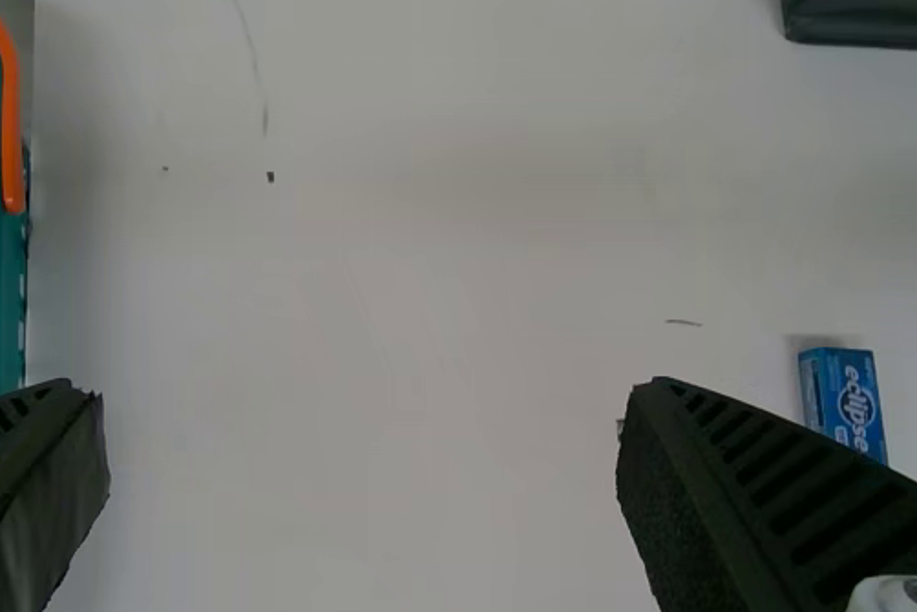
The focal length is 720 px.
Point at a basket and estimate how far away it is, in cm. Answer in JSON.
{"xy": [2, 293], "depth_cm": 31.7}
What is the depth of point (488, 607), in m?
0.37
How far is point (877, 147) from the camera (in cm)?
47.9
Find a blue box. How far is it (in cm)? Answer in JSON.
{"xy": [844, 404], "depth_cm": 41.1}
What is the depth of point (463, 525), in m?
0.38
